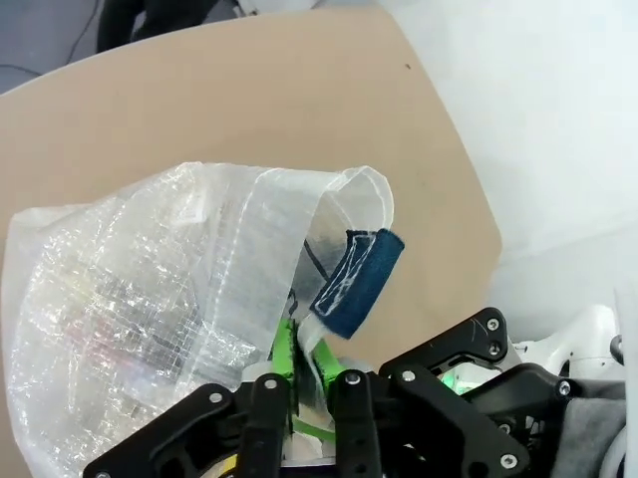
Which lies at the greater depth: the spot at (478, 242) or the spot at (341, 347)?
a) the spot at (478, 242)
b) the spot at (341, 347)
a)

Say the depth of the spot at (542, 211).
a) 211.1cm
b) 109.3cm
b)

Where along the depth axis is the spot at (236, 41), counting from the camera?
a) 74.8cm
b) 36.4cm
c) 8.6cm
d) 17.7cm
b)

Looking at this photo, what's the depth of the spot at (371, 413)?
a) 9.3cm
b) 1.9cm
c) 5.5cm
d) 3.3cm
a)

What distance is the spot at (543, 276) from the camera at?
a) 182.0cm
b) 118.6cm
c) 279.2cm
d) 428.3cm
b)

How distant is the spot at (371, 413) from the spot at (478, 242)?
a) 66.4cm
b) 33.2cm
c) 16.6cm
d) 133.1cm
a)

